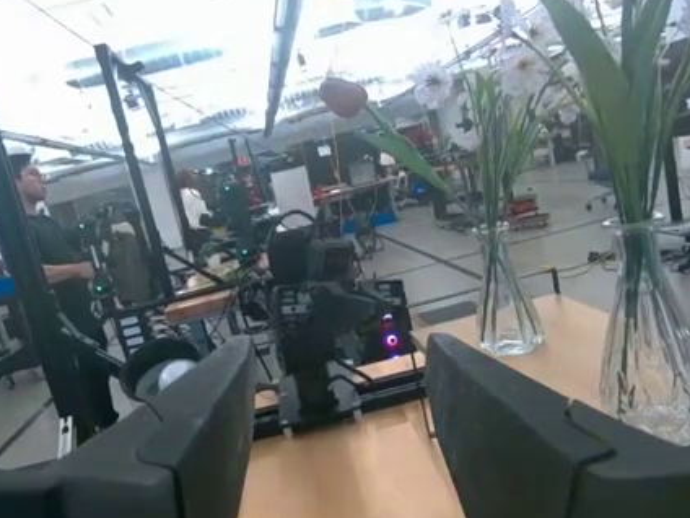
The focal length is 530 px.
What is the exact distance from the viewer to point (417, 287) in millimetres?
4151

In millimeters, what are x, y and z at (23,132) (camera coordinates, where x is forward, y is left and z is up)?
(4031, 2612, 1028)

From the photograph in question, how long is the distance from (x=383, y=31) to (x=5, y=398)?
417.0 cm

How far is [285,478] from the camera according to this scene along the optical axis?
2.157ft

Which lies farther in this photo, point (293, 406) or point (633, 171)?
point (293, 406)

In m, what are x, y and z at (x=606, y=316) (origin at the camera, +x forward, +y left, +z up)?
(0.572, -0.272, -0.061)

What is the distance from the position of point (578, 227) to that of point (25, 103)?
4764 mm

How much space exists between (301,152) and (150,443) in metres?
4.748

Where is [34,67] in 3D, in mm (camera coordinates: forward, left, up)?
(3987, 2484, 1536)

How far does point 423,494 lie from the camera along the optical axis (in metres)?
0.576

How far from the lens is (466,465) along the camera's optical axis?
0.092 metres

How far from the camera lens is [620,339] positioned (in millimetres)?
355

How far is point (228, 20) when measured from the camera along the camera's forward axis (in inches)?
168.97

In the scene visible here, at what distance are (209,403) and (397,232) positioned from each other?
5097 millimetres

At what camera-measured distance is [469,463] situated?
9.0cm

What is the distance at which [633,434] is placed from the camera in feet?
0.220

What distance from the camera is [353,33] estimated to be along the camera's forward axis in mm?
4366

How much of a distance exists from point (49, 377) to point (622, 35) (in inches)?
30.45

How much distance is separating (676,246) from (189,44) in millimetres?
3930

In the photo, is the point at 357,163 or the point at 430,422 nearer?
the point at 430,422

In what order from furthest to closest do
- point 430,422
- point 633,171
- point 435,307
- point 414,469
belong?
point 435,307
point 430,422
point 414,469
point 633,171

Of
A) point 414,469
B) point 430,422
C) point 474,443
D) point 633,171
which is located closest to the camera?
point 474,443

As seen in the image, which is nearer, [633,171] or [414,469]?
[633,171]
